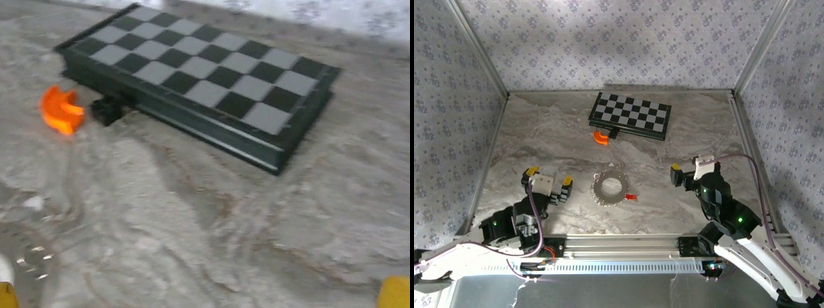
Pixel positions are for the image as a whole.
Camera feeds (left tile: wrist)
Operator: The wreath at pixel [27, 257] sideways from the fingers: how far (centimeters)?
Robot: Looks like 15.6 centimeters left.
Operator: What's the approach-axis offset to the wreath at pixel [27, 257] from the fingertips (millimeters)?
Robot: Around 197 millimeters to go.
